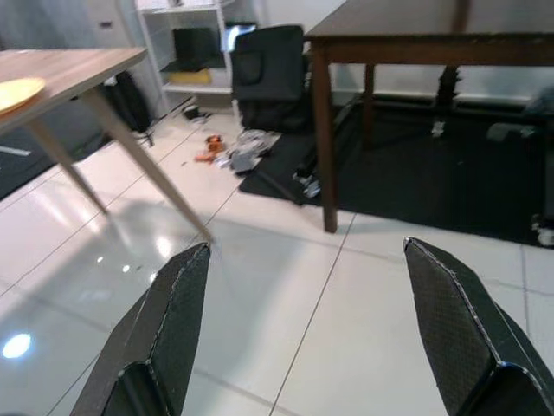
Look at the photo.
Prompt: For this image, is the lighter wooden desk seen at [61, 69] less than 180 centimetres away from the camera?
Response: Yes.

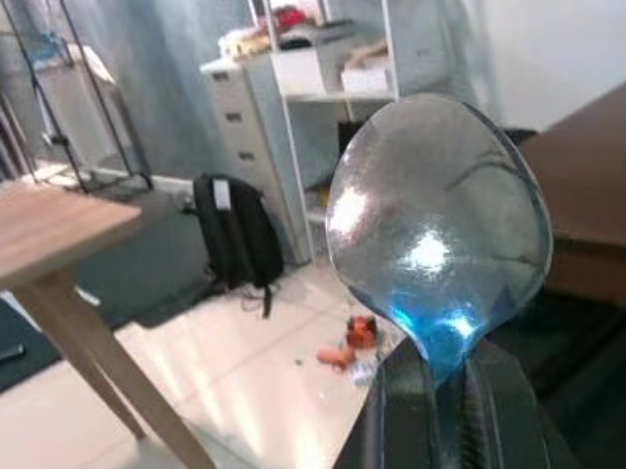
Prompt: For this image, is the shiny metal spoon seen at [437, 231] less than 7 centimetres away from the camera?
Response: No.

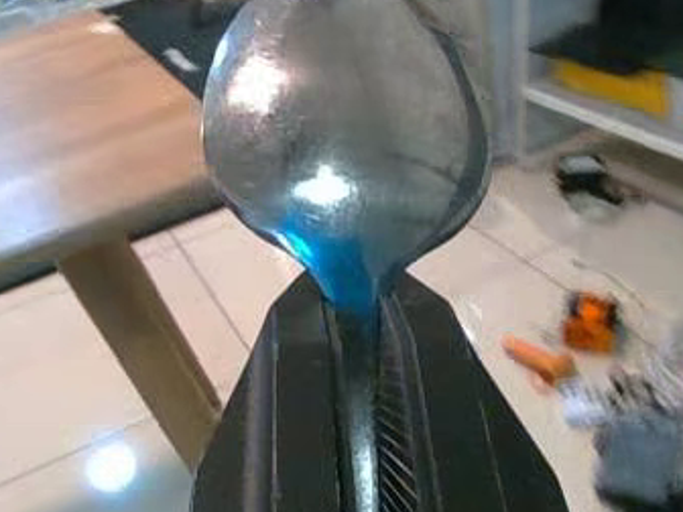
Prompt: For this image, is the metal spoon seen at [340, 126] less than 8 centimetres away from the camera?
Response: No.

